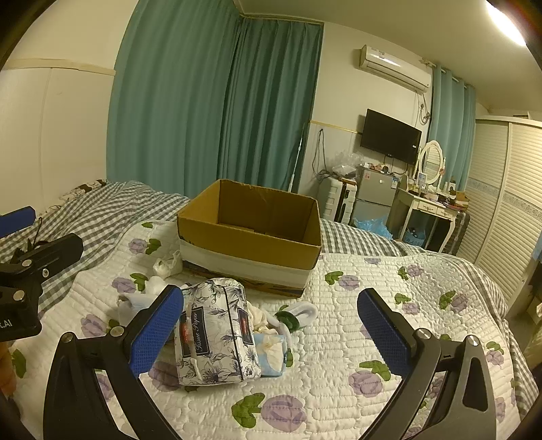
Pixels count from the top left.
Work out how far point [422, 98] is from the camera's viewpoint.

1.71m.

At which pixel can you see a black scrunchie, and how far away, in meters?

Black scrunchie not visible.

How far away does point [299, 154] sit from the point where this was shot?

2.17m.

